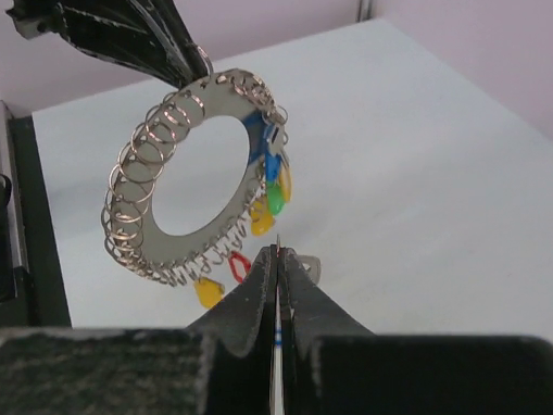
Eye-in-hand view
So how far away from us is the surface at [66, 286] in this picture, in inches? Roughly 19.4 inches.
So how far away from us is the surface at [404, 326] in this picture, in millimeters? It's about 448 millimeters away.
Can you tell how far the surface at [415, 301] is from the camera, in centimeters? Roughly 46.7 centimeters from the viewpoint.
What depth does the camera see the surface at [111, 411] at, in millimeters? That's 31 millimeters.
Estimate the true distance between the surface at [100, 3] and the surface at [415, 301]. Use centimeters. ~40.7 centimeters
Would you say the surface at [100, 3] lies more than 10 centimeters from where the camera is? yes
